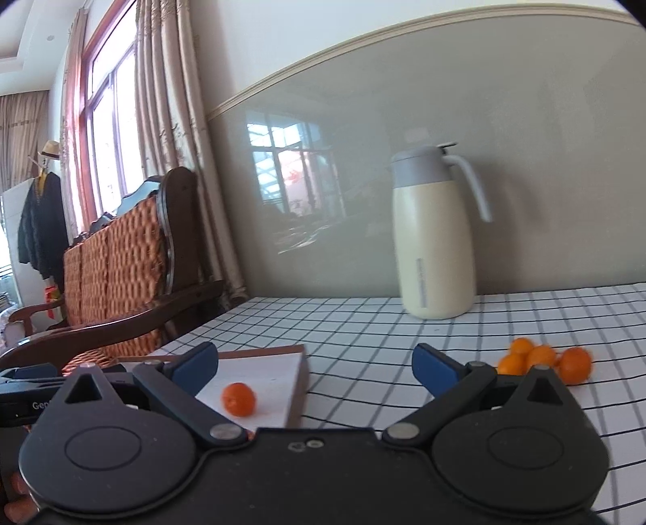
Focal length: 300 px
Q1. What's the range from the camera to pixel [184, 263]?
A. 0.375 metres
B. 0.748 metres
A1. B

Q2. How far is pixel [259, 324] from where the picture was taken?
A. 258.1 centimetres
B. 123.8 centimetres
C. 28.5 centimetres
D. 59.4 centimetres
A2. D

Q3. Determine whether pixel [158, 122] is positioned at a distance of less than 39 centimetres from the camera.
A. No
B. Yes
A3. A

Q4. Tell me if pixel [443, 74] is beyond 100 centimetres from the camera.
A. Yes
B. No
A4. B

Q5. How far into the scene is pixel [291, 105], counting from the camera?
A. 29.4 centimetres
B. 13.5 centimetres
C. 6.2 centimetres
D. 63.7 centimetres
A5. D

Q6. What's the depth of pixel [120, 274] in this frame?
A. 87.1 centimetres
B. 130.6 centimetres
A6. A

